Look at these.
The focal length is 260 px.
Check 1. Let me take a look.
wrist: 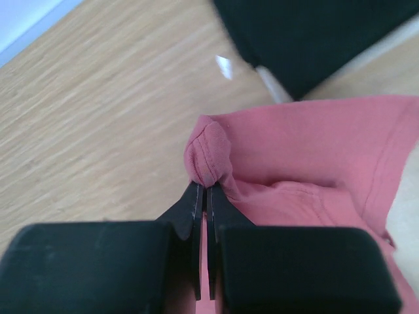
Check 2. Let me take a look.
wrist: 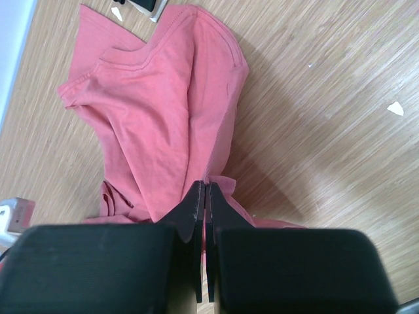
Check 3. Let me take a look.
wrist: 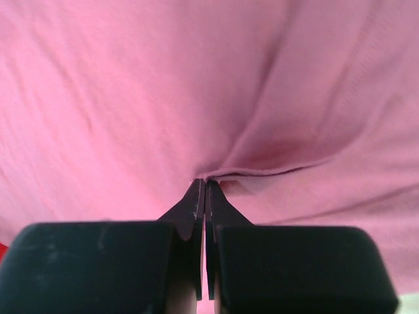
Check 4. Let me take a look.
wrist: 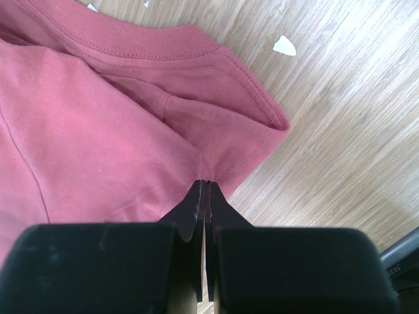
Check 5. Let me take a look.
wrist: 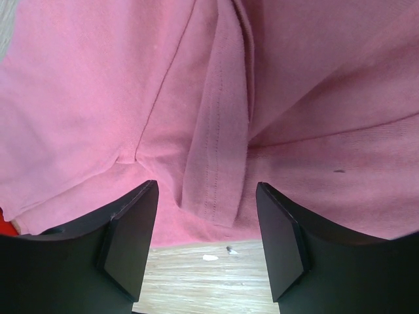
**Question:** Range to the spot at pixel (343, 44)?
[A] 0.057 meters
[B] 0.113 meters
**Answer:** B

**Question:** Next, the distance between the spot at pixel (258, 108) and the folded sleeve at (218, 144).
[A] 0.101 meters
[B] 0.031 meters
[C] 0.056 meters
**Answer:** B

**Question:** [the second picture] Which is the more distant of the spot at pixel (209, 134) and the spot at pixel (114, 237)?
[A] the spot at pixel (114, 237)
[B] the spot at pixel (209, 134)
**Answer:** B

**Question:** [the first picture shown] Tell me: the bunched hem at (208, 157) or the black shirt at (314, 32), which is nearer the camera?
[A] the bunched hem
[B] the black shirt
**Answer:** A

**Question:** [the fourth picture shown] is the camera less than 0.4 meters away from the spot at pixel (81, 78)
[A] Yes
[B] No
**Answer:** A

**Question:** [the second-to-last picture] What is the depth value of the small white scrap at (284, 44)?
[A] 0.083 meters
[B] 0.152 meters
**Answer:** B

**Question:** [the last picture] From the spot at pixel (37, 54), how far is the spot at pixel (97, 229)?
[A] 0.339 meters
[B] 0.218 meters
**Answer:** B

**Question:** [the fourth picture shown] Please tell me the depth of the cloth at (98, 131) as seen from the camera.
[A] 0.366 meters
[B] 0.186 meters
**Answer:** B

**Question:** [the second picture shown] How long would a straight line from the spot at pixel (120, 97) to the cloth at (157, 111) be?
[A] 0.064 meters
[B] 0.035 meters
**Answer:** A

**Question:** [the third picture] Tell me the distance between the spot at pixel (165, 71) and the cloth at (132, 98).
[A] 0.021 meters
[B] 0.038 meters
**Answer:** B

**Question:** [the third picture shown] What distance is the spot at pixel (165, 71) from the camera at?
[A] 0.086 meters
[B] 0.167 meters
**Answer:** B

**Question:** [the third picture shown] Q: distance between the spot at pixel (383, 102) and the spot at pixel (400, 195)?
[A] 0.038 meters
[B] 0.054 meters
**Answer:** B

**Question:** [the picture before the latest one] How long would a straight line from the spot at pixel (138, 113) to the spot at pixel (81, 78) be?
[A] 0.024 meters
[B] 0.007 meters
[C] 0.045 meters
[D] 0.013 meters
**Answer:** C

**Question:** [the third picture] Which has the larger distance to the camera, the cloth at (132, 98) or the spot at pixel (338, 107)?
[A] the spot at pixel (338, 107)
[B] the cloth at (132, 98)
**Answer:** B

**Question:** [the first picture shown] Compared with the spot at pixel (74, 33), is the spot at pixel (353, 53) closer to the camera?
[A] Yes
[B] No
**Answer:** A

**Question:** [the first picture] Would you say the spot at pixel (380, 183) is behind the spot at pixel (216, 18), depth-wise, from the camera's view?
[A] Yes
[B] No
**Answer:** B

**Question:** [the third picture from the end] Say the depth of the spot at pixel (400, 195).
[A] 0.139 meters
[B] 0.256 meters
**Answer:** A

